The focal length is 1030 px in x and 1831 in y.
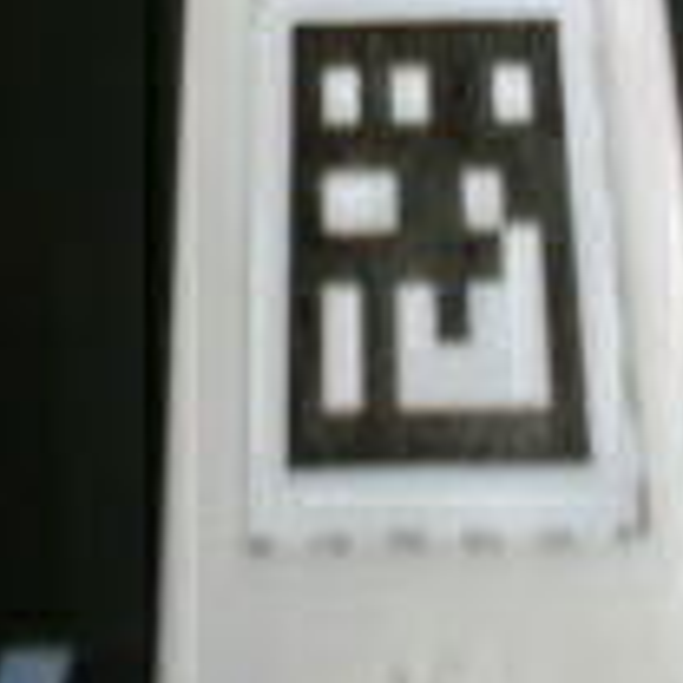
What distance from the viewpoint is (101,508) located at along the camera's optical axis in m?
0.198

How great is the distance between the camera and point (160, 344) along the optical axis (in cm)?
20.5

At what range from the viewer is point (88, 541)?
0.646 feet

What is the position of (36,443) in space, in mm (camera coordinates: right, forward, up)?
(-58, 202, -11)

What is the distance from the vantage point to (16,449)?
202 millimetres

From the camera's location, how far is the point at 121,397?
20.3 cm

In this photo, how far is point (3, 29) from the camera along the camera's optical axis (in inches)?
8.78

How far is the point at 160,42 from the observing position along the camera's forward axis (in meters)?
0.220

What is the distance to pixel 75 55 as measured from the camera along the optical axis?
0.221 m

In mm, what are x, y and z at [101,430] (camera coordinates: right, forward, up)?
(-46, 202, -9)

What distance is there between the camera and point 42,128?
8.55 inches
